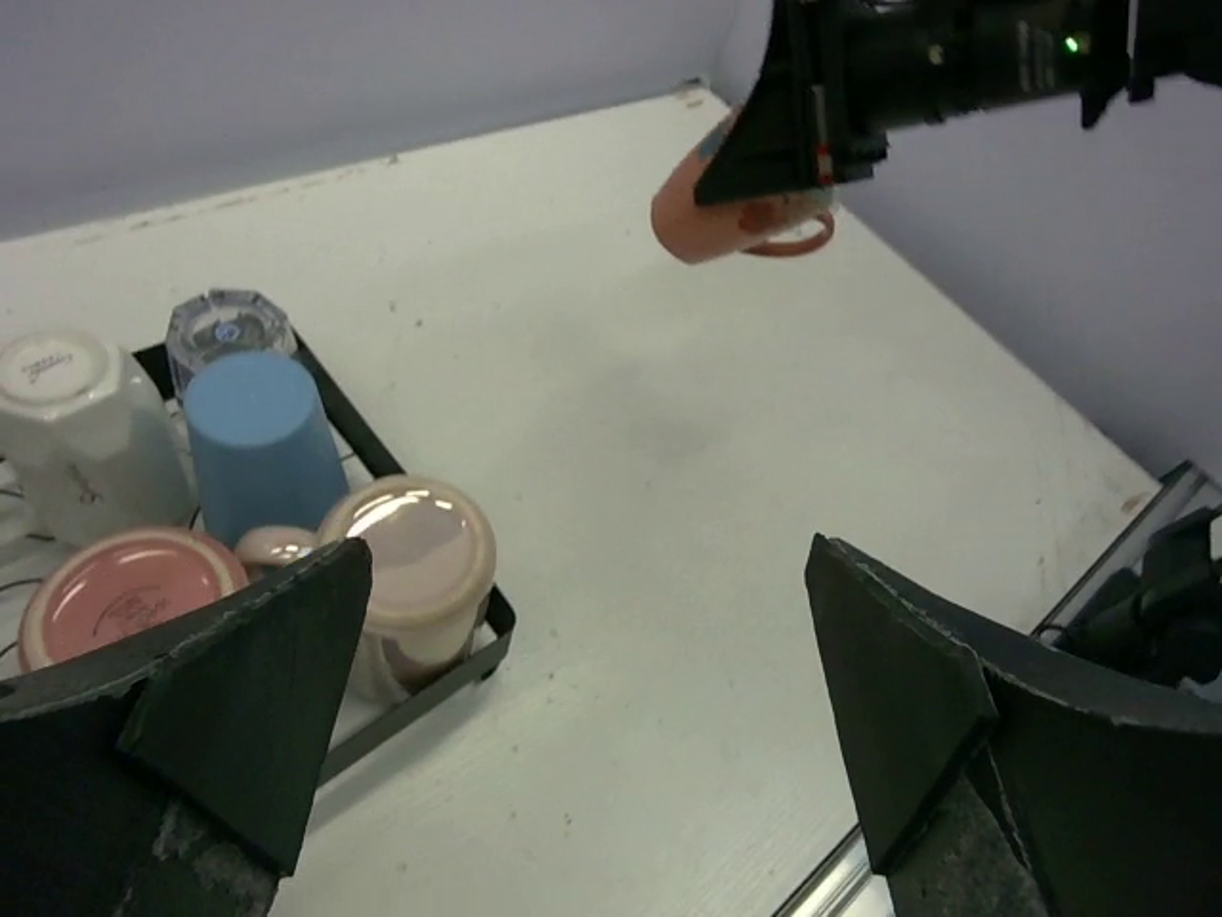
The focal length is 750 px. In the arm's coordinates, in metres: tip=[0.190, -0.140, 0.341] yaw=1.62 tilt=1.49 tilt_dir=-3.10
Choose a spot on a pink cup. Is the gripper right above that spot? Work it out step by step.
Pink cup: at (142, 577)
Spot straight below the gripper: (470, 865)
Gap right in the picture ≈ -0.157 m
Gap up in the picture ≈ 0.080 m
Picture right, in the arm's axes = (cos(yaw), sin(yaw)) = (cos(1.62), sin(1.62)) = (-0.049, 0.999)
Picture up, in the arm's axes = (-sin(yaw), cos(yaw)) = (-0.999, -0.049)
Move = gap right × picture right + gap up × picture up = -0.157 × (-0.049, 0.999) + 0.080 × (-0.999, -0.049) = (-0.072, -0.161) m
Goal = tip + move = (0.190, -0.140) + (-0.072, -0.161) = (0.118, -0.301) m
Distance to move = √((-0.072)² + (-0.161)²) = 0.176 m
Lined up (within 0.02 m)? 0.176 ≥ 0.02, so no
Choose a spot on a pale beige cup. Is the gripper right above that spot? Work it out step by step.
Pale beige cup: at (430, 539)
Spot straight below the gripper: (470, 865)
Gap right in the picture ≈ -0.042 m
Gap up in the picture ≈ 0.113 m
Picture right, in the arm's axes = (cos(yaw), sin(yaw)) = (cos(1.62), sin(1.62)) = (-0.049, 0.999)
Picture up, in the arm's axes = (-sin(yaw), cos(yaw)) = (-0.999, -0.049)
Move = gap right × picture right + gap up × picture up = -0.042 × (-0.049, 0.999) + 0.113 × (-0.999, -0.049) = (-0.111, -0.047) m
Goal = tip + move = (0.190, -0.140) + (-0.111, -0.047) = (0.079, -0.187) m
Distance to move = √((-0.111)² + (-0.047)²) = 0.121 m
Lined up (within 0.02 m)? 0.121 ≥ 0.02, so no
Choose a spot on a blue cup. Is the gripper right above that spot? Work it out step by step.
Blue cup: at (264, 453)
Spot straight below the gripper: (470, 865)
Gap right in the picture ≈ -0.125 m
Gap up in the picture ≈ 0.146 m
Picture right, in the arm's axes = (cos(yaw), sin(yaw)) = (cos(1.62), sin(1.62)) = (-0.049, 0.999)
Picture up, in the arm's axes = (-sin(yaw), cos(yaw)) = (-0.999, -0.049)
Move = gap right × picture right + gap up × picture up = -0.125 × (-0.049, 0.999) + 0.146 × (-0.999, -0.049) = (-0.140, -0.132) m
Goal = tip + move = (0.190, -0.140) + (-0.140, -0.132) = (0.050, -0.272) m
Distance to move = √((-0.140)² + (-0.132)²) = 0.192 m
Lined up (within 0.02 m)? 0.192 ≥ 0.02, so no
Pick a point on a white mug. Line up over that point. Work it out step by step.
White mug: at (86, 430)
Spot straight below the gripper: (470, 865)
Gap right in the picture ≈ -0.214 m
Gap up in the picture ≈ 0.161 m
Picture right, in the arm's axes = (cos(yaw), sin(yaw)) = (cos(1.62), sin(1.62)) = (-0.049, 0.999)
Picture up, in the arm's axes = (-sin(yaw), cos(yaw)) = (-0.999, -0.049)
Move = gap right × picture right + gap up × picture up = -0.214 × (-0.049, 0.999) + 0.161 × (-0.999, -0.049) = (-0.150, -0.222) m
Goal = tip + move = (0.190, -0.140) + (-0.150, -0.222) = (0.040, -0.362) m
Distance to move = √((-0.150)² + (-0.222)²) = 0.268 m
Lined up to begin with (within 0.02 m)? 0.268 ≥ 0.02, so no
